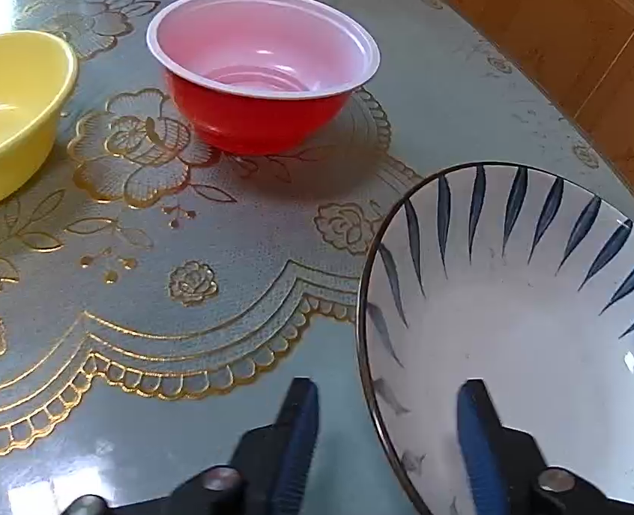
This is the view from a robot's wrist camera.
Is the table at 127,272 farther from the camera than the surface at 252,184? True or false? false
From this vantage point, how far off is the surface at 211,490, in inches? 2.9in
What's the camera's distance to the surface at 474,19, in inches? 47.9in
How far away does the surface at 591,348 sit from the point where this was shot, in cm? 19.1cm
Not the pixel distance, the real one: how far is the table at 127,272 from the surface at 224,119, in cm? 7.9cm
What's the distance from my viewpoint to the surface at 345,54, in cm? 23.7cm
